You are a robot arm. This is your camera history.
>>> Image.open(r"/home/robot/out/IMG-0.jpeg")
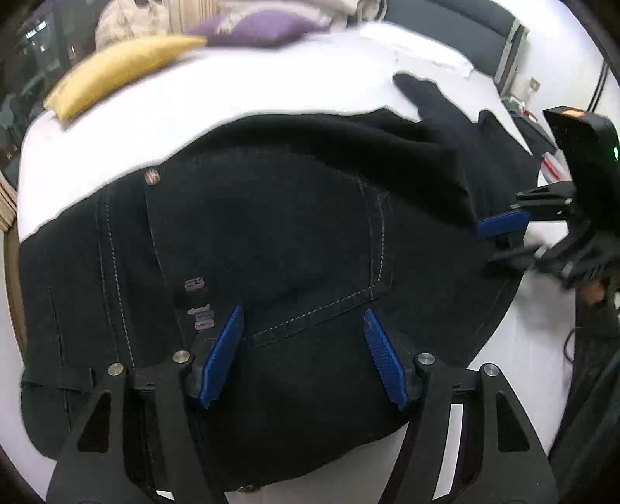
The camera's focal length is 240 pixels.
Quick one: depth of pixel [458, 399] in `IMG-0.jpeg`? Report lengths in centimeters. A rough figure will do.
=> About 6 cm.
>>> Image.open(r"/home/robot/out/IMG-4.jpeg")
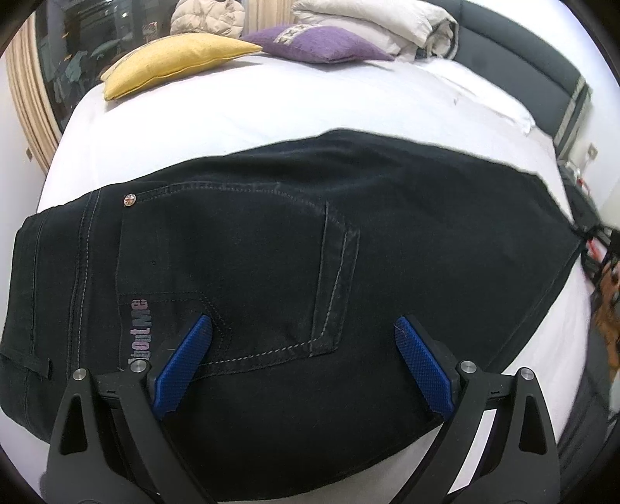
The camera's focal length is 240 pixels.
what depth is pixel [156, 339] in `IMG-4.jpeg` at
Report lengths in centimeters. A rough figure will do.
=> About 11 cm.
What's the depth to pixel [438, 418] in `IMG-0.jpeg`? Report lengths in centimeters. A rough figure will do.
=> About 5 cm.
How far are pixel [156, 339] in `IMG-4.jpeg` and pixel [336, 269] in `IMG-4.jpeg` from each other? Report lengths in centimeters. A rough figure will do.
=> About 11 cm.
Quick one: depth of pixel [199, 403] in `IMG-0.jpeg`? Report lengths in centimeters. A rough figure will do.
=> About 6 cm.
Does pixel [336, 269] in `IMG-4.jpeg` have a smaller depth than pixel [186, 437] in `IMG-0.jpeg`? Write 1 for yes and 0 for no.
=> 0
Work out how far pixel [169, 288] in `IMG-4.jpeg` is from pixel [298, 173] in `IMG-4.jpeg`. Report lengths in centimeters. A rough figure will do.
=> About 13 cm.
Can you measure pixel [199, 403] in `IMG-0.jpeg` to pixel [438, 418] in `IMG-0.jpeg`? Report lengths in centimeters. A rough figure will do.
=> About 8 cm.
